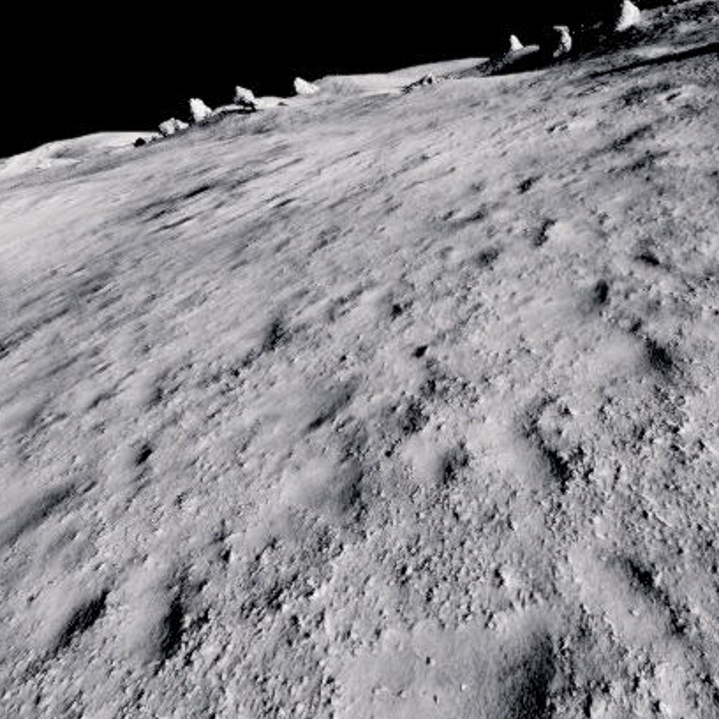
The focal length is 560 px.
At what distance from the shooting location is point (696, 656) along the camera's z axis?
4.51 metres

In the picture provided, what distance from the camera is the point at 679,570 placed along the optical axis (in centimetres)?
505

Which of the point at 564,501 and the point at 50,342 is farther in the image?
the point at 50,342

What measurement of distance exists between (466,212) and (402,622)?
968 centimetres

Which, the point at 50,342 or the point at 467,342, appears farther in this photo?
the point at 50,342

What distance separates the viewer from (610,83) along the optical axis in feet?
74.8

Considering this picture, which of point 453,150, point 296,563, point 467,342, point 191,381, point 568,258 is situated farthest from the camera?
point 453,150

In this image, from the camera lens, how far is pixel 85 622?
5.61 m

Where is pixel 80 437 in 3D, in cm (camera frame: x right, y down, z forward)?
(-415, 114, 820)

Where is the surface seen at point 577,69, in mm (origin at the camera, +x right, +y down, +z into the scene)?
(11785, -15892, 30321)

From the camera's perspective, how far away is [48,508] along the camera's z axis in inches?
278

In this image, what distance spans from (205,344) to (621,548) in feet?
23.1

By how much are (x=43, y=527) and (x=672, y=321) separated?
8.48 metres

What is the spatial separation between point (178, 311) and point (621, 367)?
8091mm

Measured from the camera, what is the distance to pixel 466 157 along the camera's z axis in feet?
54.4

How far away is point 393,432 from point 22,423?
6115mm

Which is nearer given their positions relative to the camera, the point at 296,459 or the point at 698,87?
the point at 296,459

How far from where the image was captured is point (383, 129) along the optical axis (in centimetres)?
2545

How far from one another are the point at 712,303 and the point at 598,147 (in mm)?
8405

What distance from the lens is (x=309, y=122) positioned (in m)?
36.9

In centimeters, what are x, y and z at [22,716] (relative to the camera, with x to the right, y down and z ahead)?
(-292, 304, 496)

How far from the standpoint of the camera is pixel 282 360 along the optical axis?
29.3 feet

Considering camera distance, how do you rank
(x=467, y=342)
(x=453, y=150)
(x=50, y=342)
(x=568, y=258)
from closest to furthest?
1. (x=467, y=342)
2. (x=568, y=258)
3. (x=50, y=342)
4. (x=453, y=150)
